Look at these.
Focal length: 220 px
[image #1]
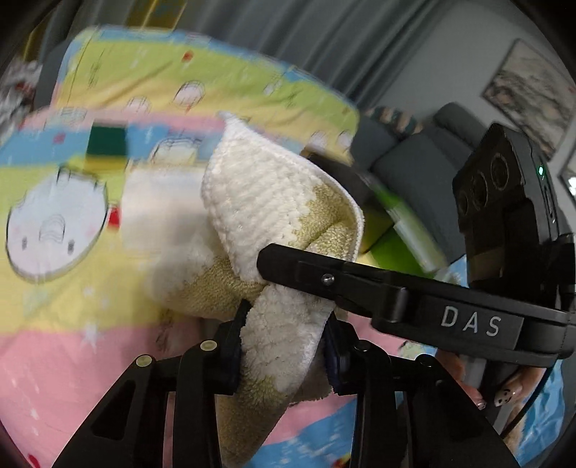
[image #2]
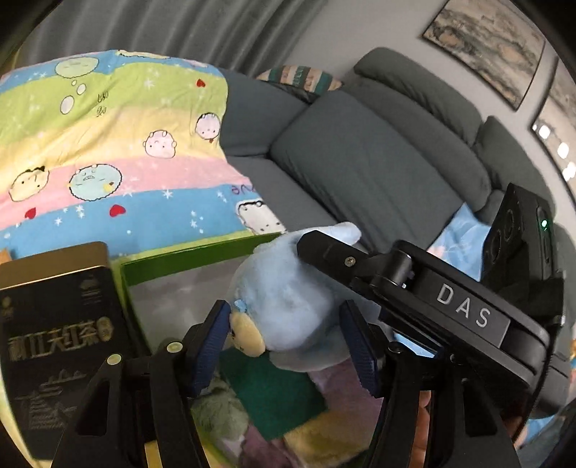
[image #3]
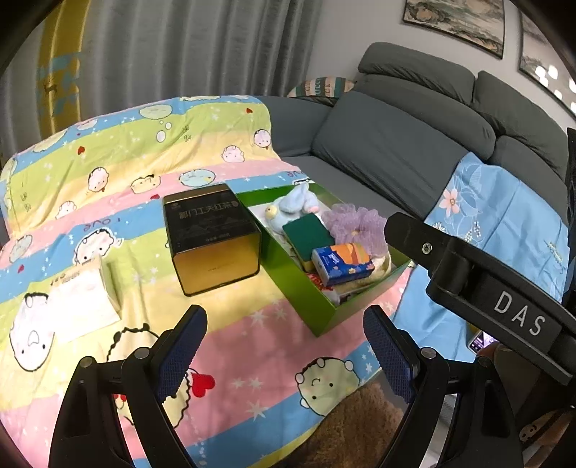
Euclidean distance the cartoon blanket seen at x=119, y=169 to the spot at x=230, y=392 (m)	0.61
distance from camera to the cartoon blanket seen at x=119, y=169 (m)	0.47
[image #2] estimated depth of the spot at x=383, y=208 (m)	0.54
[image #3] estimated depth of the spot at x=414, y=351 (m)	0.07
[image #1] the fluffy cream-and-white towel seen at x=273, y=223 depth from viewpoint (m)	0.11
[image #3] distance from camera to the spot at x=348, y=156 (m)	0.75
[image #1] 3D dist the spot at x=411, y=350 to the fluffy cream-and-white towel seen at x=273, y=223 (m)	0.29
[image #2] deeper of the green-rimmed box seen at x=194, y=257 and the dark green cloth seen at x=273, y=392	green-rimmed box
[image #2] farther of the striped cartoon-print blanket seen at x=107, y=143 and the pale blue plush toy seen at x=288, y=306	striped cartoon-print blanket
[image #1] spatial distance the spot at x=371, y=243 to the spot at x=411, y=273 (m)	0.08
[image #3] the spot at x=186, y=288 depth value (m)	0.29
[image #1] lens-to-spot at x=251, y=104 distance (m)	0.51
